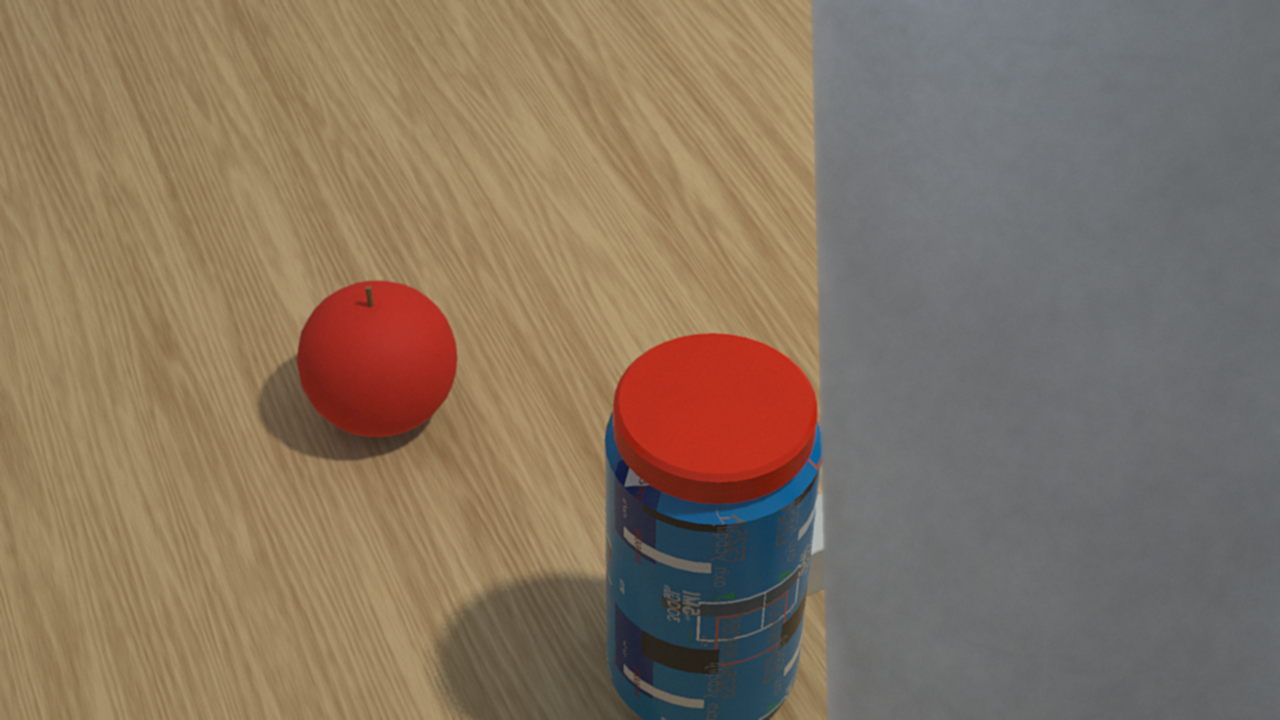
For the jar at (709, 527) versus the spot at pixel (89, 496), closer to the camera is the jar at (709, 527).
In camera coordinates, the spot at pixel (668, 97) has a depth of forty inches.
Relative to the camera, the spot at pixel (1167, 544) sits at a depth of eight inches.
Along the camera's viewing axis, the spot at pixel (1067, 349) is seven inches out.
